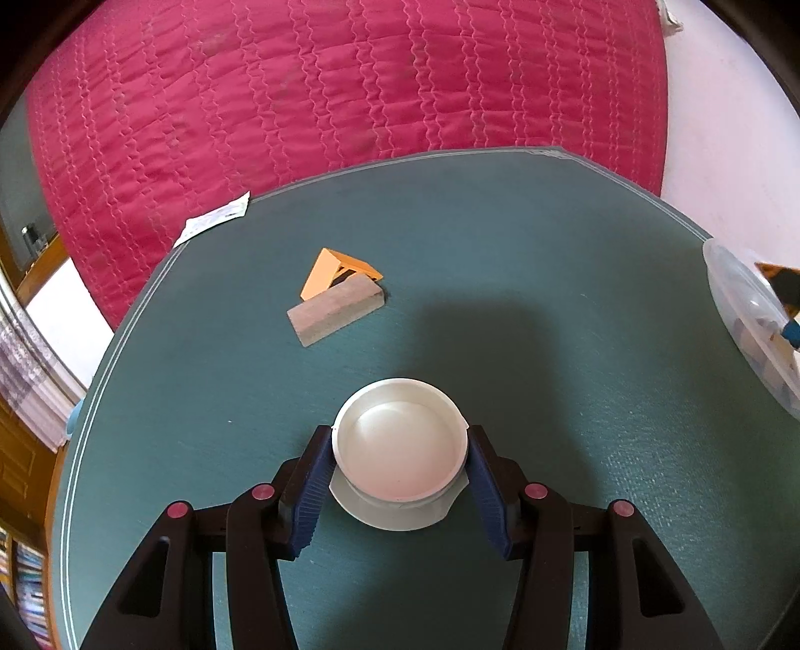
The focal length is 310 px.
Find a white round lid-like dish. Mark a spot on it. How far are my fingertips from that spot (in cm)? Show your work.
Where the fingertips would meet: pixel (401, 431), depth ≈ 13.1 cm
White round lid-like dish: pixel (399, 443), depth ≈ 11.1 cm
Ahead = object depth - fingertip depth = 11.1 - 13.1 = -2.0 cm
Right of the fingertips ≈ -0.1 cm
Down from the fingertips ≈ -0.1 cm
Total distance = sqrt(ahead^2 + right^2 + down^2) = sqrt((-2.0)^2 + (-0.1)^2 + (-0.1)^2) = 2.0 cm
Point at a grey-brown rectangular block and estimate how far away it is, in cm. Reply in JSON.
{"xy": [336, 310], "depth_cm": 18.3}
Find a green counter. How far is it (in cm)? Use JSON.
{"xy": [525, 300], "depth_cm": 18.8}
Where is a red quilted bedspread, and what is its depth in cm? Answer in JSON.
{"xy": [350, 90], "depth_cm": 40.5}
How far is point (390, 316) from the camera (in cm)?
19.4
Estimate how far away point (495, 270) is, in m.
0.213
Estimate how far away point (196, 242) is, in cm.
38.2
